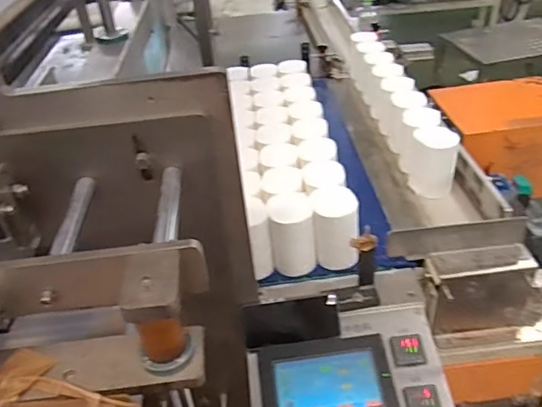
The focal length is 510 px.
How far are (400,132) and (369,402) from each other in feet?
2.188

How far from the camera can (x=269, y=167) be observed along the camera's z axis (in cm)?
105.9

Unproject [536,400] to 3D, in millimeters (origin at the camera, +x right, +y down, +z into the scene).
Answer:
(565, 418, 1084)

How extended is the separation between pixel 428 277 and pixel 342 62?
1025mm

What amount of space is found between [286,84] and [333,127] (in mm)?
178

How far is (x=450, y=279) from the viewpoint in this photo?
91.4 cm

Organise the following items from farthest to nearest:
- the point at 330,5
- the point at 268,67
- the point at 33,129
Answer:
the point at 330,5, the point at 268,67, the point at 33,129

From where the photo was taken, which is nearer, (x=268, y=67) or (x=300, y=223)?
(x=300, y=223)

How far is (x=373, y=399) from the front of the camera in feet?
2.546

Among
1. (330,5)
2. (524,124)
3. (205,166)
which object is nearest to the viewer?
(205,166)

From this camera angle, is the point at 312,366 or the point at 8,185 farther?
the point at 312,366

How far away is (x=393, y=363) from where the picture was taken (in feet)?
2.664

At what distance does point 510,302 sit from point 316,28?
1.555 metres

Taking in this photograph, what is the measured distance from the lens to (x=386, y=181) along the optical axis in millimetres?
1190

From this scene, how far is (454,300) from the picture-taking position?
94.6 centimetres

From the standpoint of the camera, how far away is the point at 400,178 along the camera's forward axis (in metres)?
1.193

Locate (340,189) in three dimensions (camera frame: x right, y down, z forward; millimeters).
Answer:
(129, -27, 951)

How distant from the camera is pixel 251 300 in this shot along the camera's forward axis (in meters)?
0.846

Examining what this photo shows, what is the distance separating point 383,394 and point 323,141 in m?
0.534

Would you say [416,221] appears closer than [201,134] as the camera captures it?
No

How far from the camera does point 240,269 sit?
0.809 meters

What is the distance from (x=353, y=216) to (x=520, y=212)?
32.6 centimetres

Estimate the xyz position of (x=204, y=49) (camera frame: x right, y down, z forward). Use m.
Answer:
(-0.234, -0.542, 1.803)
